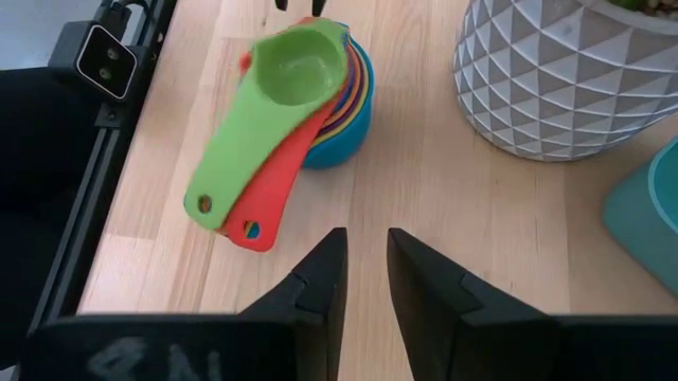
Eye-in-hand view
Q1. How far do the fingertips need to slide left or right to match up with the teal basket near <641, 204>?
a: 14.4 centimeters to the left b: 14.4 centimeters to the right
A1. b

